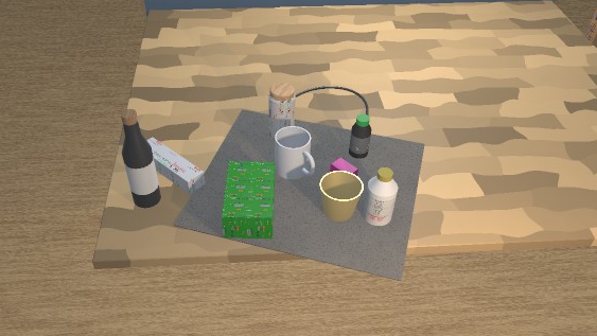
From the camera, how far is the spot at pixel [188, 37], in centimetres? 171 cm
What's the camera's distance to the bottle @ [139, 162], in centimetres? 108 cm
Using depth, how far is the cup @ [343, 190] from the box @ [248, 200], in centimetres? 21 cm
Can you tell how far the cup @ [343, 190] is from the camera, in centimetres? 118 cm
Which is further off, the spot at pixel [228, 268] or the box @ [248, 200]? The spot at pixel [228, 268]
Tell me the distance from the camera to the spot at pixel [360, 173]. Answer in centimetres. 127 cm
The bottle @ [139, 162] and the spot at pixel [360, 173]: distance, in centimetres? 50 cm
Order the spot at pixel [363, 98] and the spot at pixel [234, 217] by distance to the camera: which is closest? The spot at pixel [234, 217]
